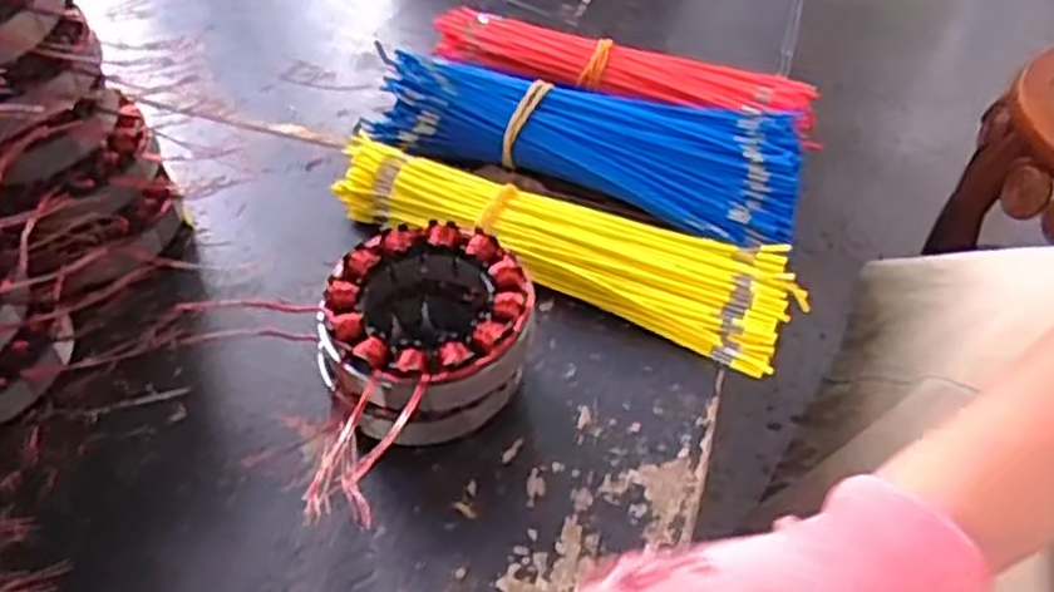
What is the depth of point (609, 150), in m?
0.514
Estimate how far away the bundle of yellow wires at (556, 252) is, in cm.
48.6
